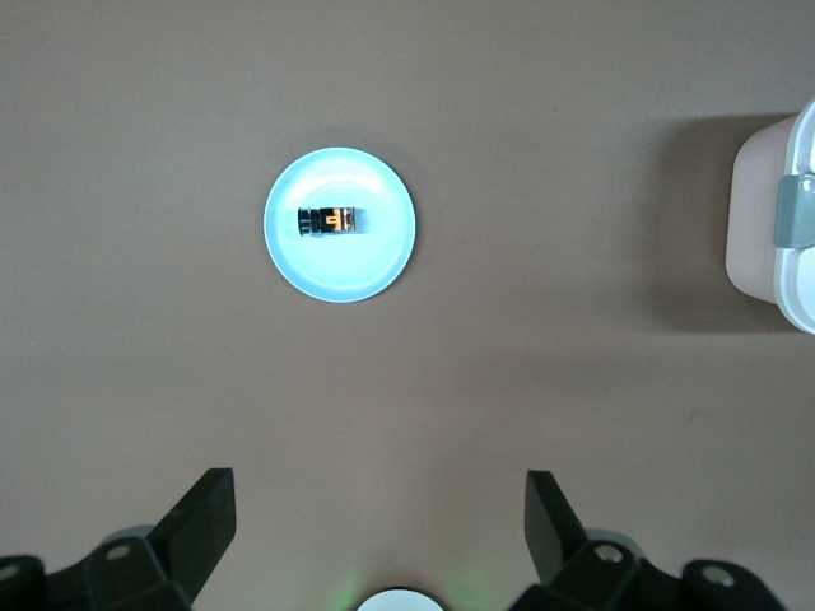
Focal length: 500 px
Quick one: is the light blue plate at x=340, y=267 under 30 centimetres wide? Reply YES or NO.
YES
